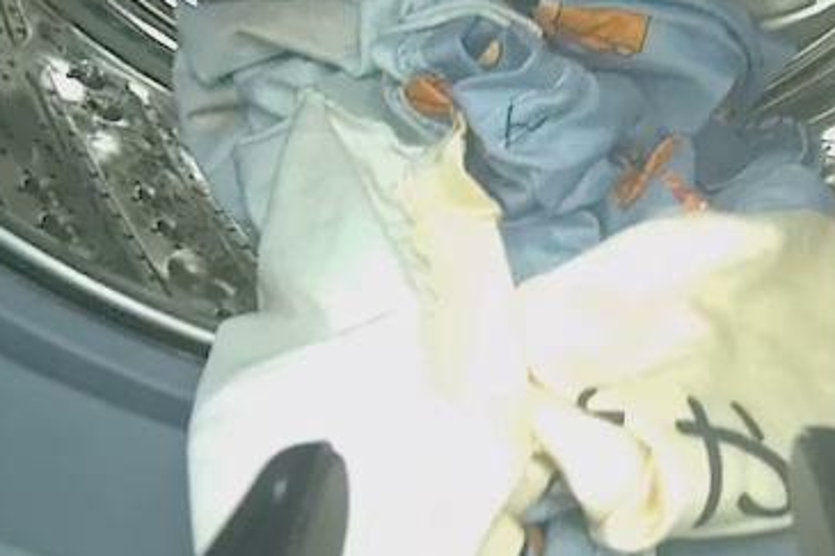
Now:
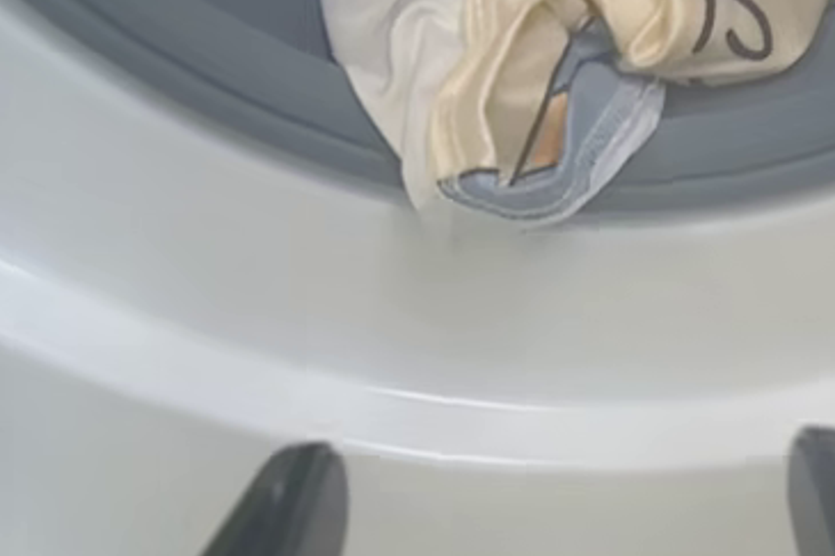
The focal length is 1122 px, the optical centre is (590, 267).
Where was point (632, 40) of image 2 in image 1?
[611, 515]
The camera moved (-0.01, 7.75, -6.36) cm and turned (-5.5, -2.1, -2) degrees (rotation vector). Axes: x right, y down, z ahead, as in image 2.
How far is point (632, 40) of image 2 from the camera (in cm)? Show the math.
Same point in image 1: (611, 515)
Lens distortion: small
Without the rotation = (611, 515) rotated by (5.5, 2.1, 2) degrees = (645, 406)
Disparity in y = 406 - 40 = 366 px
Pixels from centre = 406 - 267 = 139 px
Depth = (focal length * move down - pixels from centre * move ahead) / disparity = (1122 * 7.75 - 139 * (-6.36)) / 366 = (8695.5 - (-884.04)) / 366 = 9579.54 / 366 = 26.2 cm
